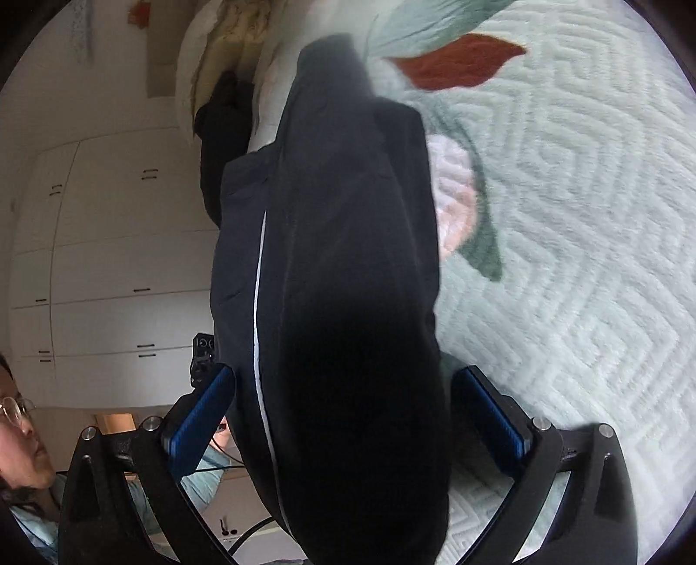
* **the spot at pixel <186, 107> vs the spot at pixel <151, 286> farther:** spot at pixel <151, 286>
* **dist the spot at pixel <151, 286> to the spot at pixel <186, 107> (centimetres):** 131.8
* **real distance the spot at pixel <200, 83> to the spot at pixel <242, 70> (centimetres):** 16.7
* **true distance the spot at pixel <135, 413> to the spot at pixel <154, 108> (centimetres):** 248.8
* **the spot at pixel <242, 70> farther than the spot at pixel <271, 113> by (centimetres):** 24.0
